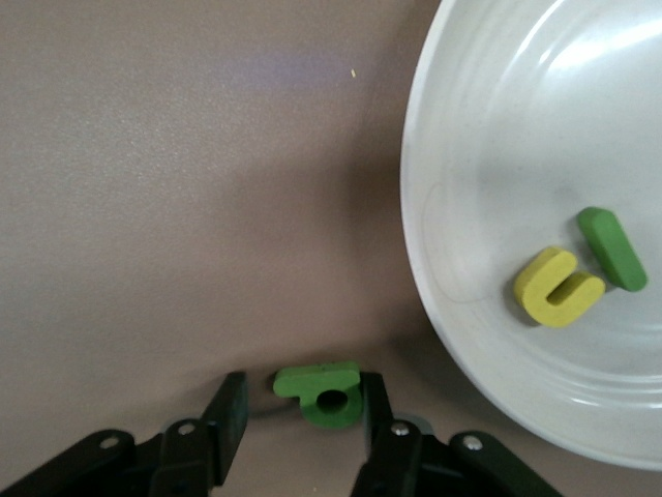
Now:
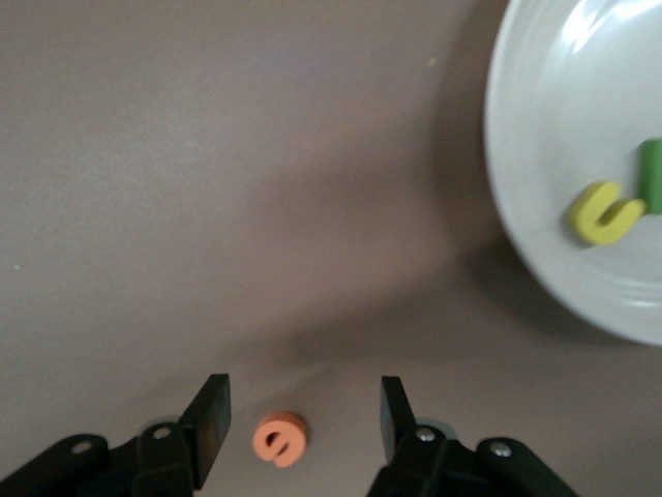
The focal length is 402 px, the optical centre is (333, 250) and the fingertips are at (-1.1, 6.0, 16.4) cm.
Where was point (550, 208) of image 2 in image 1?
[493, 272]
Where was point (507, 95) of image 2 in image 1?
[442, 125]
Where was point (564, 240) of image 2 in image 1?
[506, 314]
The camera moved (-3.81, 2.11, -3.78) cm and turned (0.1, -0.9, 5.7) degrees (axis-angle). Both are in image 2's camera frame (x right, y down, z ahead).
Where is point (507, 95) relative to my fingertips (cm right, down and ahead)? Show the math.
Same point in image 1: (442, 125)
Lens distortion: small
With the camera's turn undone = (442, 125) rotated by (-0.1, 0.9, -5.7) degrees = (436, 115)
Shift in x = 436 − 507 = -71 px
Pixels from centre = 436 − 333 = 103 px
Depth = (focal length × move right − pixels from centre × move ahead) ÷ shift = (402 × (-3.81) − 103 × (-3.78)) ÷ (-71) = (-1531.62 − (-389.34)) ÷ (-71) = -1142.28 ÷ (-71) = 16.1 cm
Right of the camera = (x − centre x) × depth ÷ focal length = (507 − 333) × 16.1 ÷ 402 = 7.0 cm
Down from the camera = (y − centre y) × depth ÷ focal length = (95 − 250) × 16.1 ÷ 402 = -6.2 cm
Offset = (right, down, depth) − fingertips = (7.0, -6.2, 16.1) − (-1.1, 6.0, 16.4) = (8.1, -12.2, -0.3) cm
Would the fingertips close on that exact spot? no
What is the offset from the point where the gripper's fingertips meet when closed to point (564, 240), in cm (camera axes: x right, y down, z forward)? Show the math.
Same point in image 1: (506, 314)
Lens distortion: small
With the camera's turn undone = (506, 314) rotated by (-0.1, 0.9, -5.7) degrees = (519, 297)
Shift in y = 297 − 240 = 57 px
Pixels from centre = 297 − 250 = 47 px
Depth = (focal length × move down − pixels from centre × move ahead) ÷ shift = (402 × 2.11 − 47 × (-3.78)) ÷ 57 = (848.22 − (-177.66)) ÷ 57 = 1025.88 ÷ 57 = 18.0 cm
Right of the camera = (x − centre x) × depth ÷ focal length = (564 − 333) × 18.0 ÷ 402 = 10.3 cm
Down from the camera = (y − centre y) × depth ÷ focal length = (240 − 250) × 18.0 ÷ 402 = -0.4 cm
Offset = (right, down, depth) − fingertips = (10.3, -0.4, 18.0) − (-1.1, 6.0, 16.4) = (11.4, -6.4, 1.6) cm
Would the fingertips close on that exact spot? no
